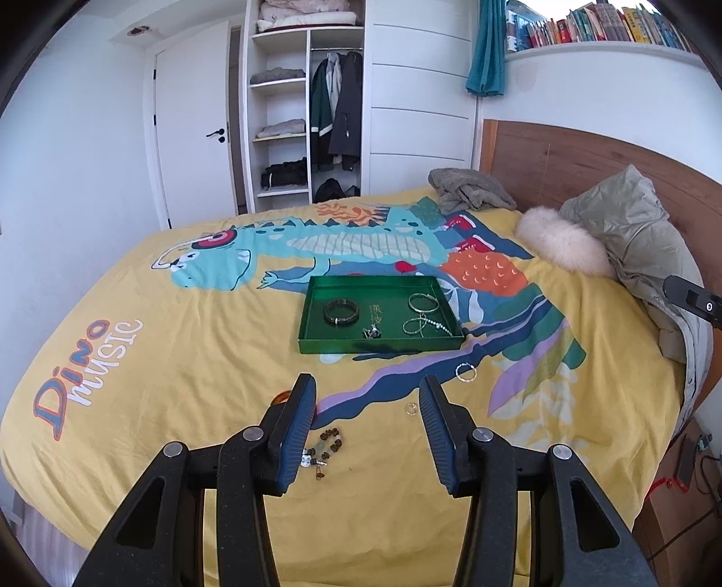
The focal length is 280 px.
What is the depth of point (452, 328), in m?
0.542
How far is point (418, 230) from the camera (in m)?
0.982
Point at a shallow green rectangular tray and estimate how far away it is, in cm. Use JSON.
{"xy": [319, 337], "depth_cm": 52.7}
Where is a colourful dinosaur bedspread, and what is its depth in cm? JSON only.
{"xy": [181, 345], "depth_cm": 48.6}
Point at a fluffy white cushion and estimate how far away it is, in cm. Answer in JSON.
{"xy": [560, 241], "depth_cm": 56.3}
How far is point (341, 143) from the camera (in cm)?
147.3
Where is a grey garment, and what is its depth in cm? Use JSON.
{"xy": [460, 188], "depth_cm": 95.2}
